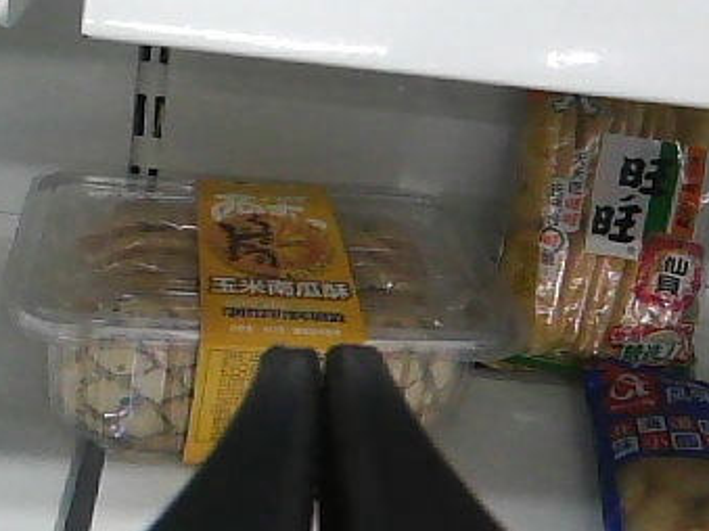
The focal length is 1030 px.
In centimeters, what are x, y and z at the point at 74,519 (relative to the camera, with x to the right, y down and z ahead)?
(-12.3, 11.1, 46.4)

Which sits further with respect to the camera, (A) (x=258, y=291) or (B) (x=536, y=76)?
(A) (x=258, y=291)

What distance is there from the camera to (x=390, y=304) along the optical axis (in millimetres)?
483

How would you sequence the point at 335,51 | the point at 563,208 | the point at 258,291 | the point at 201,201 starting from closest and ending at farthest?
the point at 335,51 < the point at 258,291 < the point at 201,201 < the point at 563,208

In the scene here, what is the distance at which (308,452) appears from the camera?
0.094 m

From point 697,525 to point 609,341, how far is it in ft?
0.500

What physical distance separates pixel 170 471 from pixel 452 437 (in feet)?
0.488

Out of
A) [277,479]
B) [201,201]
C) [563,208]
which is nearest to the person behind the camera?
[277,479]

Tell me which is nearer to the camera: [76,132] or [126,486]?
[126,486]

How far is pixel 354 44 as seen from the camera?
217mm

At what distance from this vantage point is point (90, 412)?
18.81 inches

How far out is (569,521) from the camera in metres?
0.509

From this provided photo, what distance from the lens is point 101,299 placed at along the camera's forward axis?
1.491ft

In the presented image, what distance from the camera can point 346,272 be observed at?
0.492 m

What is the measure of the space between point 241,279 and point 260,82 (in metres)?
0.185

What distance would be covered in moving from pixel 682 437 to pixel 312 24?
373 mm

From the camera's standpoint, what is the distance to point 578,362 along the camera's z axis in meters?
0.606

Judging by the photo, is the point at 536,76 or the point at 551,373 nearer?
the point at 536,76

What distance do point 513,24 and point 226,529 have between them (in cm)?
16.3

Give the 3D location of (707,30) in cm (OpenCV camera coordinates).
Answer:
(7.7, -5.2, 22.5)

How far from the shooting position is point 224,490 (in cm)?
8.6

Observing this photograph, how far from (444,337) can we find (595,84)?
25.3 centimetres

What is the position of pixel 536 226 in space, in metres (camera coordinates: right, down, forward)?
(0.103, -0.023, 0.592)
